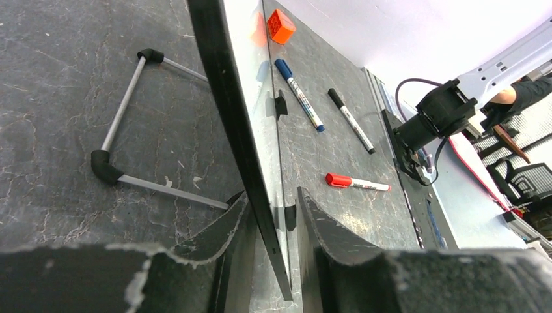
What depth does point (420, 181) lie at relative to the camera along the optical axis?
0.536 m

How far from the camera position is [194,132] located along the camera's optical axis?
26.1cm

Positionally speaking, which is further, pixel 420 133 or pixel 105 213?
pixel 420 133

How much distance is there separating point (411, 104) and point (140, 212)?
35.64 inches

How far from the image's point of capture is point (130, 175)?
199mm

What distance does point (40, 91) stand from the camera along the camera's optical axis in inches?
7.60

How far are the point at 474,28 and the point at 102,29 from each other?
0.864 metres

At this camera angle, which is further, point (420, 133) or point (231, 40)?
point (420, 133)

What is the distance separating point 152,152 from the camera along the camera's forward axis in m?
0.221

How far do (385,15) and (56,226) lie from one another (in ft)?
2.601

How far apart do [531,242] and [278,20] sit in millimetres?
918

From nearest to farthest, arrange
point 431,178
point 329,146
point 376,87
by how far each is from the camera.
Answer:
1. point 329,146
2. point 431,178
3. point 376,87

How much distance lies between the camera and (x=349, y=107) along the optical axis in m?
0.549

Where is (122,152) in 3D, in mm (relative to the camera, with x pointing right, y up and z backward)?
(-116, 4, -205)

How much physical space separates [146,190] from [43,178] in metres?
0.058

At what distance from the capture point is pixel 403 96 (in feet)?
2.905

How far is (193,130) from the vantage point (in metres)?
0.260

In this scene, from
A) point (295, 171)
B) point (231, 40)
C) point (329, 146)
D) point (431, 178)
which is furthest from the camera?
point (431, 178)

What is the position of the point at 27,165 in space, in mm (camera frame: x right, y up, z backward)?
(-148, -5, -164)

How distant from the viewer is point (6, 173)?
15.6 cm

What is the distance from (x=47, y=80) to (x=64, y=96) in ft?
0.052

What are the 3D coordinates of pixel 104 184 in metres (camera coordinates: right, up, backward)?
(-0.116, -0.018, -0.184)
